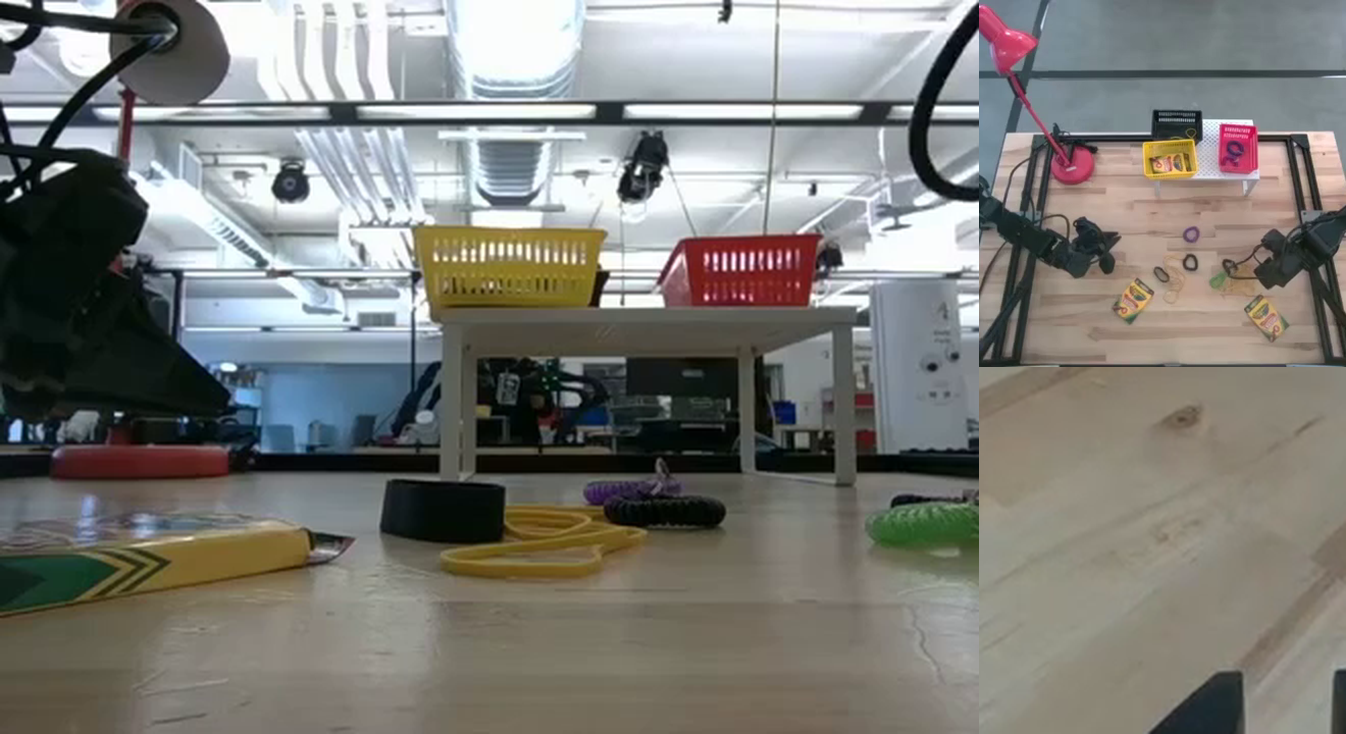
Query: Depth of the point at (x=1188, y=669) from the viewer in centimetres?
Result: Estimated at 17.1 centimeters.
Query: Depth of the point at (x=1008, y=505) from the viewer in centimetres?
Result: Estimated at 20.0 centimeters.
Query: Depth of the point at (x=1045, y=620) from the viewer in centimetres?
Result: Estimated at 17.6 centimeters.
Query: Depth of the point at (x=1169, y=632) from the viewer in centimetres?
Result: Estimated at 17.9 centimeters.
